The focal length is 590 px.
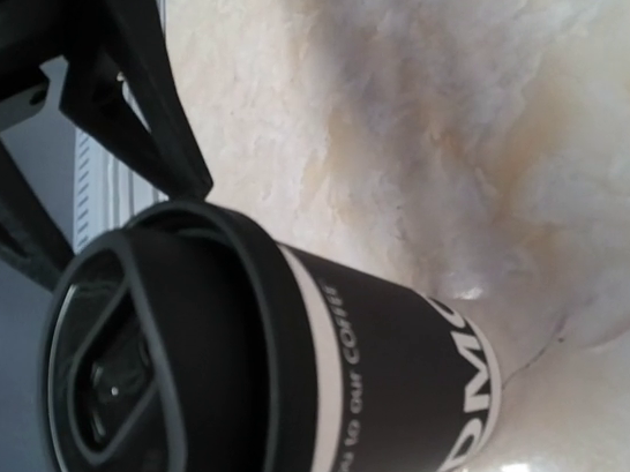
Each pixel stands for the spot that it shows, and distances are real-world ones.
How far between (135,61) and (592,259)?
158mm

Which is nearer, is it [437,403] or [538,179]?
[437,403]

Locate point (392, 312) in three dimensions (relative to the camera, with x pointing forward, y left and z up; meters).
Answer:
(0.138, -0.018, -0.018)

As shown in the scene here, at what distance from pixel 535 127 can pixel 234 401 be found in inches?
5.77

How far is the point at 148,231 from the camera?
0.383ft

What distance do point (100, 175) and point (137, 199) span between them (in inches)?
2.48

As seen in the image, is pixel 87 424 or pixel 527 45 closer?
pixel 87 424

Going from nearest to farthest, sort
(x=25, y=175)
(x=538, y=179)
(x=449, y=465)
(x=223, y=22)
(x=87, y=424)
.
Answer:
(x=87, y=424)
(x=449, y=465)
(x=538, y=179)
(x=223, y=22)
(x=25, y=175)

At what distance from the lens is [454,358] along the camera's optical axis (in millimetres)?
152

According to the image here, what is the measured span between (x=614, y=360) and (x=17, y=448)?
1.570ft

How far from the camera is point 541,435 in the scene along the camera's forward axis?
0.174m

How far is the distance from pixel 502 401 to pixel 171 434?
0.417 feet

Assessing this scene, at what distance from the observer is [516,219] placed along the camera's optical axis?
7.65 inches

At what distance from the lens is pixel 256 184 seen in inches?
11.60

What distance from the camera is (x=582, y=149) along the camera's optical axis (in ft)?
0.595

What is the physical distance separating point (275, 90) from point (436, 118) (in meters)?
0.104

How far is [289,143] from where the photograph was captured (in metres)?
0.283

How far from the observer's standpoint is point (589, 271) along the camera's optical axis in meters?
0.173

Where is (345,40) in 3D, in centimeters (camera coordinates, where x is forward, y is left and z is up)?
(26.8, -1.4, 9.2)

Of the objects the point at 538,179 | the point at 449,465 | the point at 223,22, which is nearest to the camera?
the point at 449,465

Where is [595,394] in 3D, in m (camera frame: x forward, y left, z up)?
(0.165, -0.085, -0.048)

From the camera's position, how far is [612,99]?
0.176m

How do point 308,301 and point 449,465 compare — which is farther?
point 449,465
